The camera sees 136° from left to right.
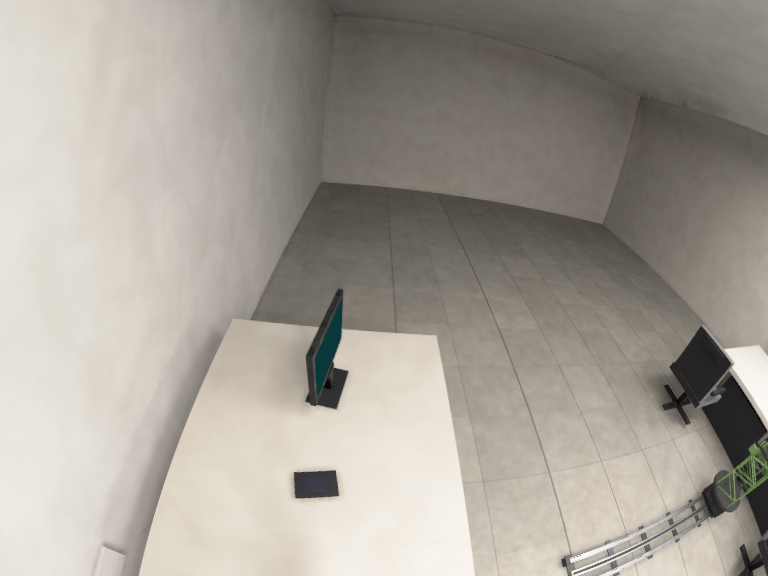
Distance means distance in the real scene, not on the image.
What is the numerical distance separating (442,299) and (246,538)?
330.9 cm

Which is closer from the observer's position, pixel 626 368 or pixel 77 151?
pixel 77 151

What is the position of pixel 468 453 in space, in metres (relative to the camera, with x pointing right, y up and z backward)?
(0.661, -1.295, -2.242)

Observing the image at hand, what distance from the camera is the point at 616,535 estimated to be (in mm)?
1529

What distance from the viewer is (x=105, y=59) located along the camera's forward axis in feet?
2.34

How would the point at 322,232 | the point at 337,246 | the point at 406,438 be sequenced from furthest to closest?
the point at 322,232 → the point at 337,246 → the point at 406,438

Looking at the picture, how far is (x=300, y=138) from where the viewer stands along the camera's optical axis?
14.886 feet

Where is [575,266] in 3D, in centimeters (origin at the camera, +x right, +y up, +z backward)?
(349.7, 39.3, -517.8)

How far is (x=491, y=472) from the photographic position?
2103mm

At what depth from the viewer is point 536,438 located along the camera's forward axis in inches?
92.99

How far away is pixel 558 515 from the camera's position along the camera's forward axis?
176.2 centimetres

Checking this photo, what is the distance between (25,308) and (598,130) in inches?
380.81

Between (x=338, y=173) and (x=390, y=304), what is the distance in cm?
459.7

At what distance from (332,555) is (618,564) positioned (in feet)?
7.34

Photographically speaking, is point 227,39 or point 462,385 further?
point 462,385

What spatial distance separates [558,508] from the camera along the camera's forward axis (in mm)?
1812

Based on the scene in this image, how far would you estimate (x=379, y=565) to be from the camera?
3.251 feet

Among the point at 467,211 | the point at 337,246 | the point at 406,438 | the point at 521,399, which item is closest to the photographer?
the point at 406,438

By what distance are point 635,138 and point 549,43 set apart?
3908 millimetres

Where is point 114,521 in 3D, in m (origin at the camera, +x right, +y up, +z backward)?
(-1.307, -1.132, -0.870)

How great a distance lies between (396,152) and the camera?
6866mm

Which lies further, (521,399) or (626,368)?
(626,368)

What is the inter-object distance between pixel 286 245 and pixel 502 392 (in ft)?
11.50
